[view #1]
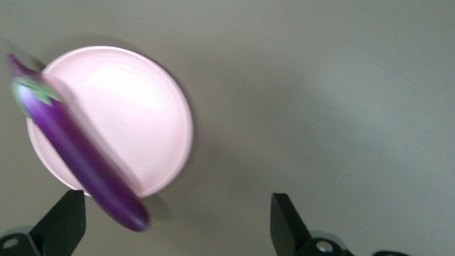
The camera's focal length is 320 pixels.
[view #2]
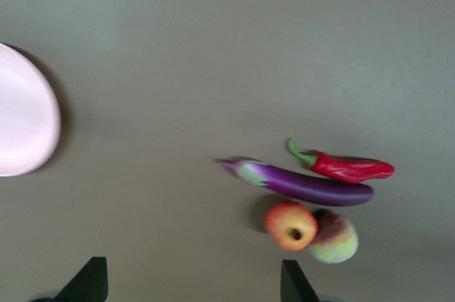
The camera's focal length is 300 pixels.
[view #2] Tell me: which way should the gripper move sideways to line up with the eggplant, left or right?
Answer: right
